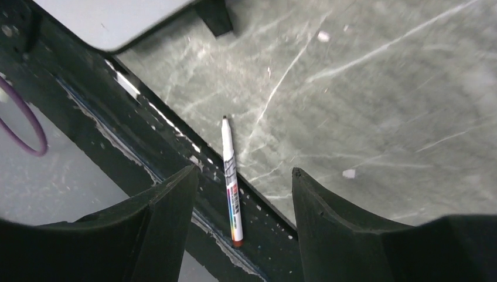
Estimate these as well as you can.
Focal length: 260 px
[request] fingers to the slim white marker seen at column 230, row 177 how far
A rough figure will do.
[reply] 9 cm
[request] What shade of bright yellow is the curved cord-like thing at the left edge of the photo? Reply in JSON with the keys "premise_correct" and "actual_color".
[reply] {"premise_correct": false, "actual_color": "purple"}
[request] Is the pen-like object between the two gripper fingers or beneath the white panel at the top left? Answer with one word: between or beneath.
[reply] Between
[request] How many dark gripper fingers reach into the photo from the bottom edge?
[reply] Two fingers
